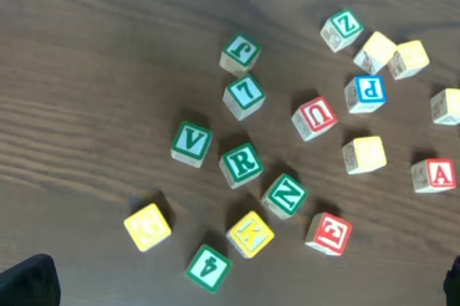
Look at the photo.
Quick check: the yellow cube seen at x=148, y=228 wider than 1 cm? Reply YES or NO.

YES

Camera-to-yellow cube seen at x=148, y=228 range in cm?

34.3 cm

